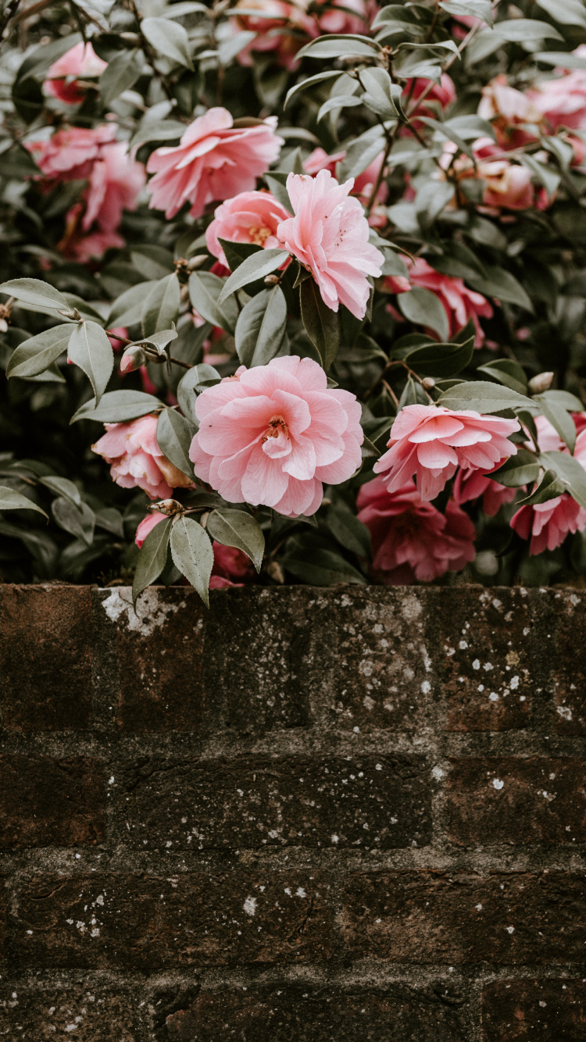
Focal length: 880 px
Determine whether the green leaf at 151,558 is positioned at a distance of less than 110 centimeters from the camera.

yes

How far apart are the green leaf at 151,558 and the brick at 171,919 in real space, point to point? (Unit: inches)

9.9 inches

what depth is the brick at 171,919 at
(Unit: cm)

60.0 centimeters

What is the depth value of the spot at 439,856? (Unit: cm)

61.0 centimeters

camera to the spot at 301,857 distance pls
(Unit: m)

0.605 meters

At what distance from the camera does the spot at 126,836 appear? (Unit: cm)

60.3 centimeters

